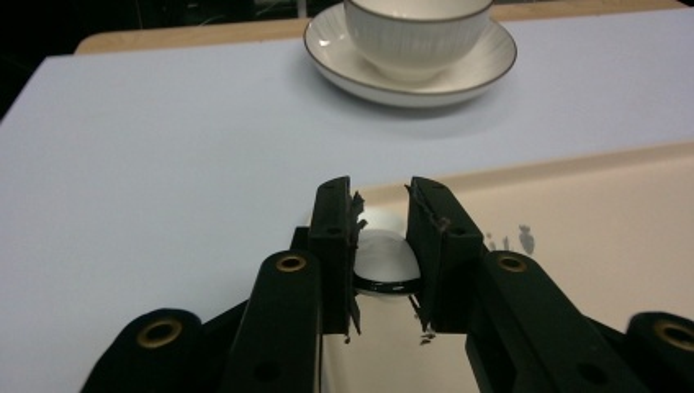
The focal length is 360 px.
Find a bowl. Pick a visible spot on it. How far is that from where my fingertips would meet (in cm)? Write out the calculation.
Where the fingertips would meet: pixel (379, 217), depth ≈ 11.2 cm
Bowl: pixel (418, 38), depth ≈ 23.9 cm
Forward = object depth - fingertip depth = 23.9 - 11.2 = 12.7 cm
Right of the fingertips ≈ 3.9 cm
Down from the fingertips ≈ -11.3 cm
Distance = sqrt(forward^2 + right^2 + down^2) = sqrt(12.7^2 + 3.9^2 + (-11.3)^2) = 17.4 cm
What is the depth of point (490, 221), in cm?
20.9
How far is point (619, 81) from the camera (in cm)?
32.4
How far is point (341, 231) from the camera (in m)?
0.080
